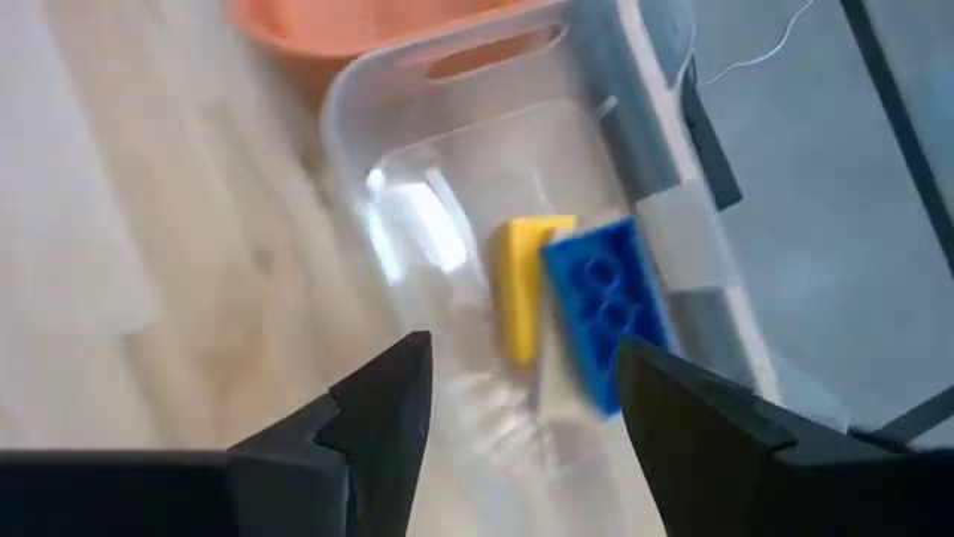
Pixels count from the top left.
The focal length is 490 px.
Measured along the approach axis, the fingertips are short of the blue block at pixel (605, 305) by 8 centimetres.
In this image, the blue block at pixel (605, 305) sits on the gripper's right.
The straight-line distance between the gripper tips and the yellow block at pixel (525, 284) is 9 centimetres.
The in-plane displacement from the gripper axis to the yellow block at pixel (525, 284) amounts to 1 centimetre to the right and 2 centimetres down.
